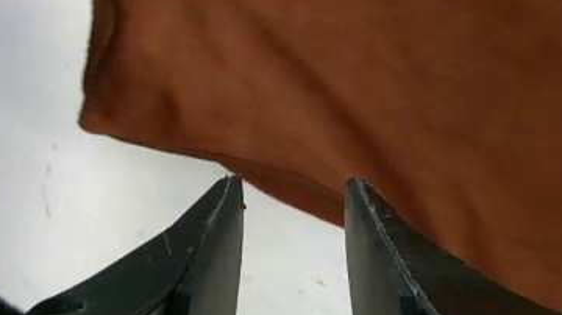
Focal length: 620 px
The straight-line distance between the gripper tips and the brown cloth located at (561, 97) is 0.134 metres.
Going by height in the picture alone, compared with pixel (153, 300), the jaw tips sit higher.
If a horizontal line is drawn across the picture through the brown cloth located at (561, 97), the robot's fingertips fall below it.
